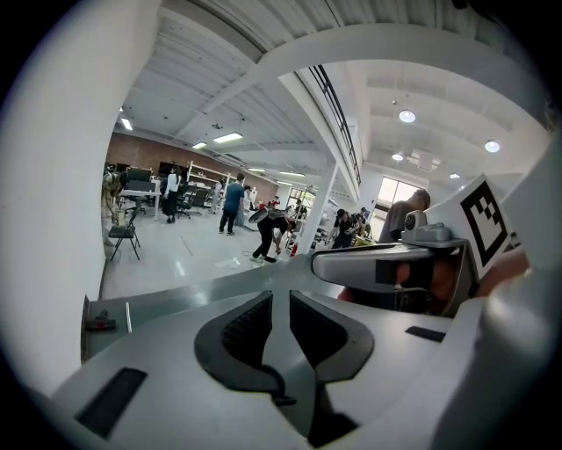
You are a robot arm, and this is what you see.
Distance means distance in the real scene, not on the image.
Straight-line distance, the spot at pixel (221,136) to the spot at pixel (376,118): 19.4 feet.
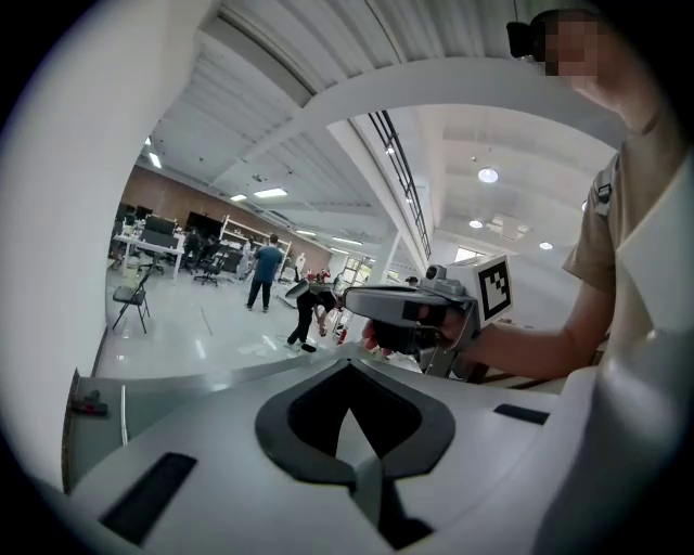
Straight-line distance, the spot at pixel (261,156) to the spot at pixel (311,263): 15.0 feet.
